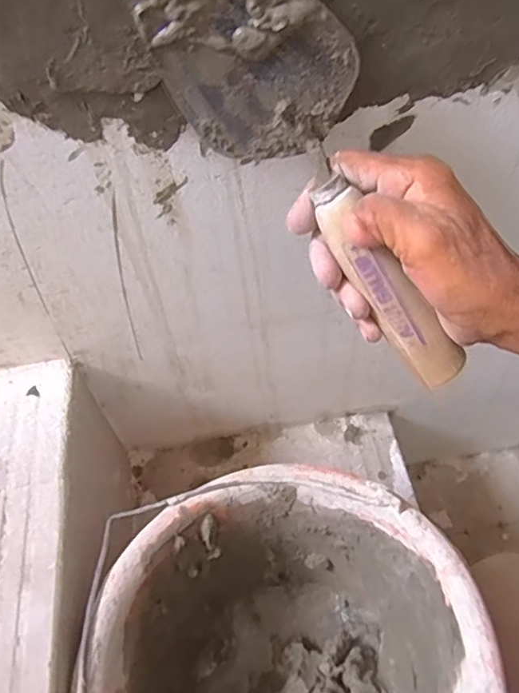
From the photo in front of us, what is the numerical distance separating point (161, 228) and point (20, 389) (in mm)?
184

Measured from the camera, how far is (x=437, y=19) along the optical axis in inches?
11.13

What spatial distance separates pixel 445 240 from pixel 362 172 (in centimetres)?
5.9

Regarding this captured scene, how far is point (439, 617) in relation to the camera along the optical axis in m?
0.37

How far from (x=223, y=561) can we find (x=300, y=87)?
0.35 metres

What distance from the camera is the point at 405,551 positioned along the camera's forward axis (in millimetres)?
393

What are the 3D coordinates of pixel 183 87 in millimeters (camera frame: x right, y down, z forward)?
(-38, -130, 280)

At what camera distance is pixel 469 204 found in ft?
0.85

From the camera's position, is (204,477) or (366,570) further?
(204,477)

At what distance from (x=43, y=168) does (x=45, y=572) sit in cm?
24.8

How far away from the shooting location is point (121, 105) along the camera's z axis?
0.982 feet

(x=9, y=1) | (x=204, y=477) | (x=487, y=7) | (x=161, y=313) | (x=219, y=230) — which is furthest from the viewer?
(x=204, y=477)

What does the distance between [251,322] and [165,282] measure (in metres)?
0.09

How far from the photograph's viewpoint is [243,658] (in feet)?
1.52

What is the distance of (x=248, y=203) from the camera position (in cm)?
36.4

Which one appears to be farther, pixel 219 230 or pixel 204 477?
pixel 204 477

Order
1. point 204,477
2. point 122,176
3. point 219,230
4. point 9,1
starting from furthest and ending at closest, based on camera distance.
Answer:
point 204,477, point 219,230, point 122,176, point 9,1

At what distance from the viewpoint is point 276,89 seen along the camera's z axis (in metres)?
0.28

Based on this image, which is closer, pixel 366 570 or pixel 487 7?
pixel 487 7

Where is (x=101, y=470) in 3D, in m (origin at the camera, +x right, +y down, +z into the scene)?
(-0.136, 0.107, 0.498)

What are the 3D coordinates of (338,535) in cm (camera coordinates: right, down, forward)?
(6.2, 14.4, 43.1)

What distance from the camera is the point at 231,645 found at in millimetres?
469

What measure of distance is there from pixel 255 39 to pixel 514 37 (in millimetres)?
148
